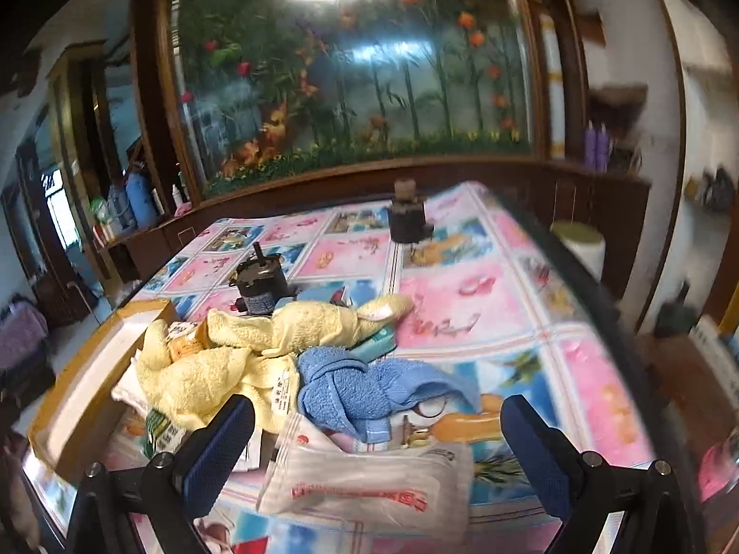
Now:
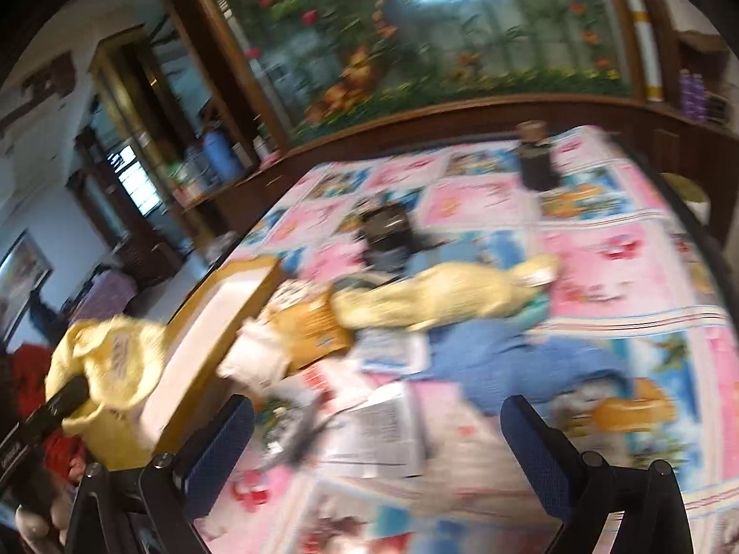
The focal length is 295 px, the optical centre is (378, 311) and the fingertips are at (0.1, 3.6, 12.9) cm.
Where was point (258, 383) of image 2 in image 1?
[143, 406]
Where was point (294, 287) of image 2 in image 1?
[181, 327]
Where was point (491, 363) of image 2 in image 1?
[318, 382]
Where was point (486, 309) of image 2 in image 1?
[324, 337]
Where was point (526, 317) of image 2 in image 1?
[370, 348]
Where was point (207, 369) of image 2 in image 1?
[101, 395]
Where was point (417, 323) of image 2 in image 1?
[266, 352]
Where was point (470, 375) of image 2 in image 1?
[304, 392]
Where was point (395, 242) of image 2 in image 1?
[262, 288]
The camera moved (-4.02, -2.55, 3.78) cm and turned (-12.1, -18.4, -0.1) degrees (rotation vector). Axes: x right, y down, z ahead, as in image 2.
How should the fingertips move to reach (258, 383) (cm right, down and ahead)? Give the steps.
In image 1: (143, 406)
Lens distortion: too large to triangulate
Depth by eye ≈ 25.6 cm
Right of the camera ≈ -11.3 cm
Down from the camera ≈ 6.8 cm
Offset = (right, down, depth) − fingertips = (-11.3, 6.8, 25.6) − (0.1, 3.6, 12.9) = (-11.4, 3.2, 12.7) cm
Between the fingers? no
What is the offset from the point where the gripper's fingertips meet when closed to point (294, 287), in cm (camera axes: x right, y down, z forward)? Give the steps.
In image 1: (181, 327)
Lens distortion: too large to triangulate
Depth by eye ≈ 32.4 cm
Right of the camera ≈ -9.4 cm
Down from the camera ≈ -2.7 cm
Offset = (right, down, depth) − fingertips = (-9.4, -2.7, 32.4) − (0.1, 3.6, 12.9) = (-9.5, -6.3, 19.5) cm
Between the fingers? no
